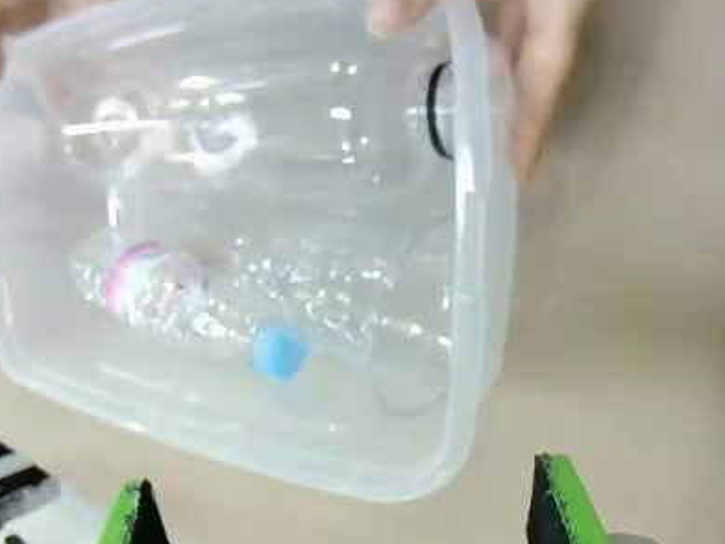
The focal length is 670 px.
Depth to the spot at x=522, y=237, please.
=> roughly 38.7 centimetres
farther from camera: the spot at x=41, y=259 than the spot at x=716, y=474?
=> yes
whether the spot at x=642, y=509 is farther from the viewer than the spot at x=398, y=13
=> yes
